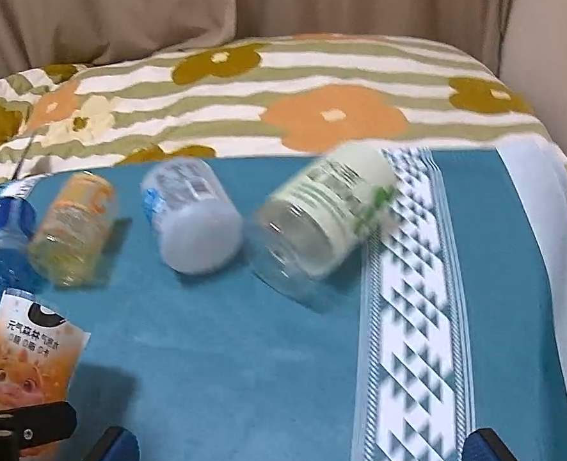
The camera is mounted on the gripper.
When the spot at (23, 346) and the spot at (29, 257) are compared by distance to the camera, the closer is the spot at (23, 346).
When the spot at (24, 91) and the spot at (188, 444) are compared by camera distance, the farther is the spot at (24, 91).
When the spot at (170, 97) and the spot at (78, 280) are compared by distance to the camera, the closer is the spot at (78, 280).
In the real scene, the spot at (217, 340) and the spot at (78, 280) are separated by 13.6 cm, point to point.
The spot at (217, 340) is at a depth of 24.5 cm.
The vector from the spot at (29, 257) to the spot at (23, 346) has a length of 13.6 cm.
